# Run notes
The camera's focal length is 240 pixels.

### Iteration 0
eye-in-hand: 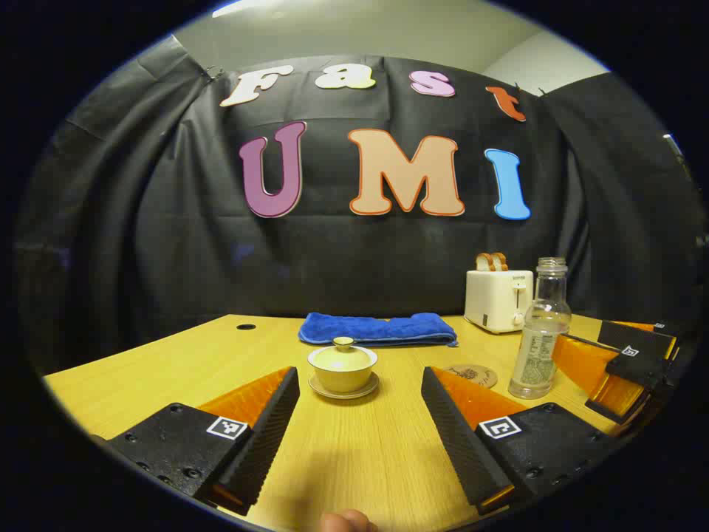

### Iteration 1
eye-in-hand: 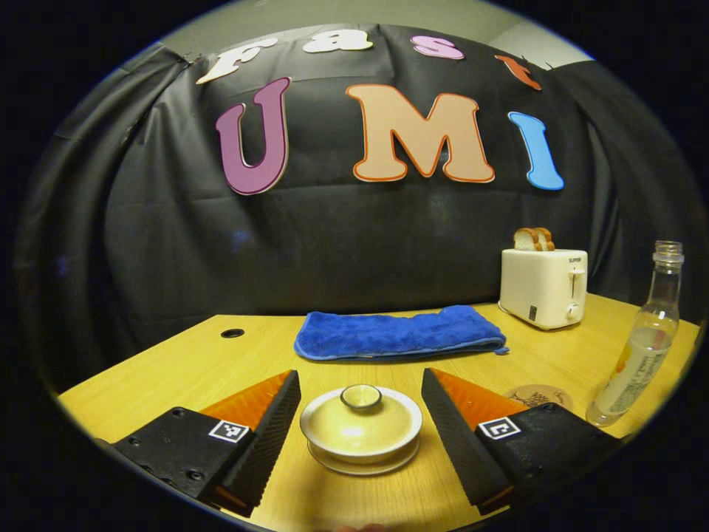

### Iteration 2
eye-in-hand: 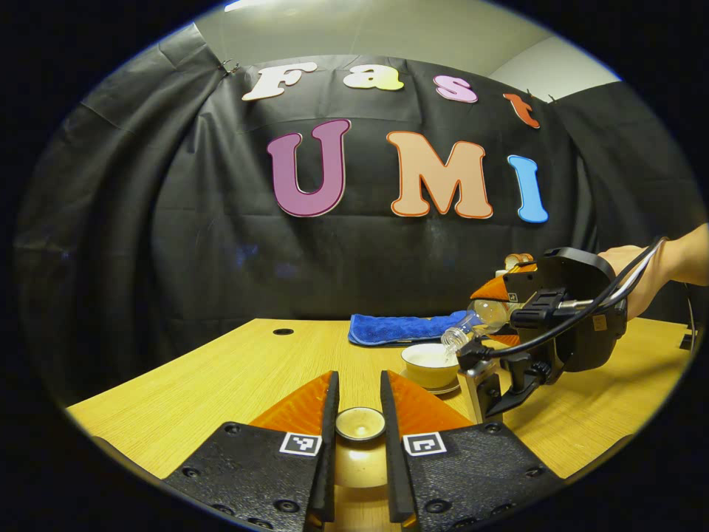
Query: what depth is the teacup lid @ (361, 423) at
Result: The teacup lid @ (361, 423) has a depth from the camera of 9.2 cm.
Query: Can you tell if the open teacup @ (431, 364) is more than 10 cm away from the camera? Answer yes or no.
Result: yes
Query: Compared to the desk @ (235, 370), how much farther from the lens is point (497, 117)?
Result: In this image, point (497, 117) is behind the desk @ (235, 370) by roughly 32.9 cm.
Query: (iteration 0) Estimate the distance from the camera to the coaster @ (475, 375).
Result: Along the camera's viewing axis, the coaster @ (475, 375) is 27.0 cm out.
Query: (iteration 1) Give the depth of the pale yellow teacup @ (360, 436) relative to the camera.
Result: The camera's distance to the pale yellow teacup @ (360, 436) comes out to 11.0 cm.
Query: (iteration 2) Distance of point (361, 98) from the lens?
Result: Point (361, 98) appears at a camera distance of 62.8 cm.
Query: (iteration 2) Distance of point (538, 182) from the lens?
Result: The distance from the camera to point (538, 182) is 62.8 cm.
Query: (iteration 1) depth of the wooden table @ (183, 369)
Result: The distance between the lens and the wooden table @ (183, 369) is 26.3 cm.
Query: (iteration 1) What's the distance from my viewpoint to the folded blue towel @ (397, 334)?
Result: The folded blue towel @ (397, 334) is at a depth of 32.9 cm.
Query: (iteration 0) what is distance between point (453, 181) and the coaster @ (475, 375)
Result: distance from point (453, 181) to the coaster @ (475, 375) is roughly 58.9 cm
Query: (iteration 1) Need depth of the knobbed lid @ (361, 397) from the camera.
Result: From the lens, the knobbed lid @ (361, 397) is about 12.8 cm away.
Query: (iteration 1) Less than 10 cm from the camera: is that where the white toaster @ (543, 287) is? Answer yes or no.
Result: no
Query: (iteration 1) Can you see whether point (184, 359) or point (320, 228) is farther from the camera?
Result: Given point (184, 359) and point (320, 228), the farther one from the lens is point (320, 228).
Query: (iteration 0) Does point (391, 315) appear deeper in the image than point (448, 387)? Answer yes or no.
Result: yes
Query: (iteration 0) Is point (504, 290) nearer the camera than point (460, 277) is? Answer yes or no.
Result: yes
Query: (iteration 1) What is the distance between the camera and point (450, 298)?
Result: Along the camera's viewing axis, point (450, 298) is 52.9 cm out.
